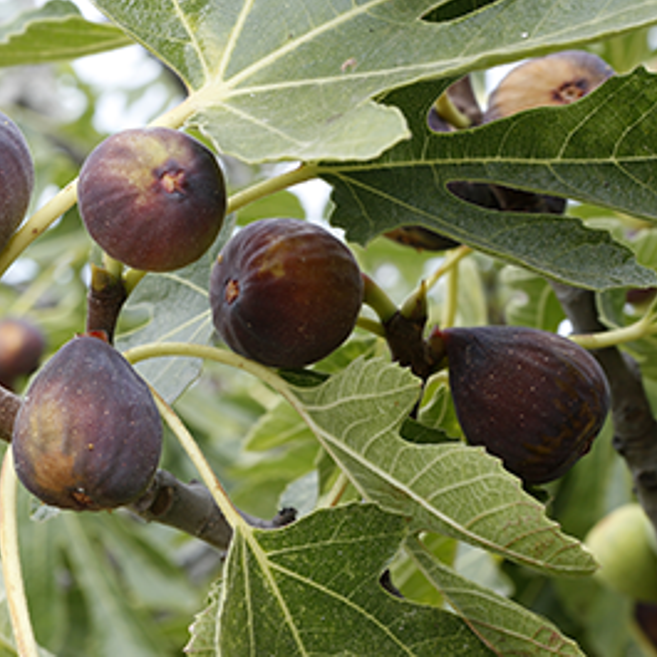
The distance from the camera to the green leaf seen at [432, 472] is 384 mm.
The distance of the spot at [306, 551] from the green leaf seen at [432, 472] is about 39 mm.
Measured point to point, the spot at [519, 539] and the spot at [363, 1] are 139 mm apart.
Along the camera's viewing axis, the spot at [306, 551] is 396 mm out.
